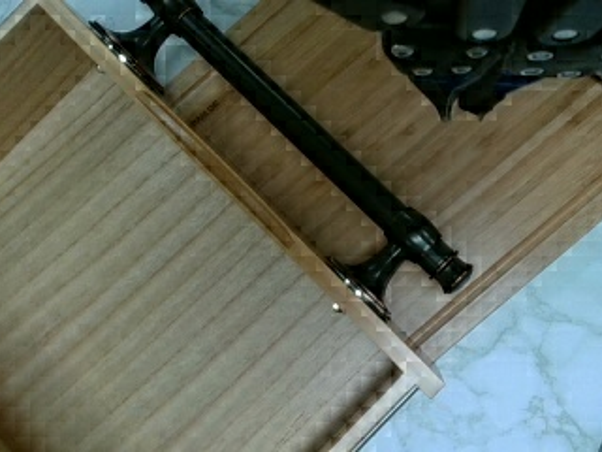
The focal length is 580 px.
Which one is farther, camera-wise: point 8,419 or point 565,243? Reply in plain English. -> Point 8,419 is the more distant one.
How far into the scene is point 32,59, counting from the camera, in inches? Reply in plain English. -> Roughly 17.0 inches.
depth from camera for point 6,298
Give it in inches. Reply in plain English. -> I'd estimate 18.3 inches.
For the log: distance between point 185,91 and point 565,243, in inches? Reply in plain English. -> About 12.1 inches.
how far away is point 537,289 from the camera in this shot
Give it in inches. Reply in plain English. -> 15.7 inches.
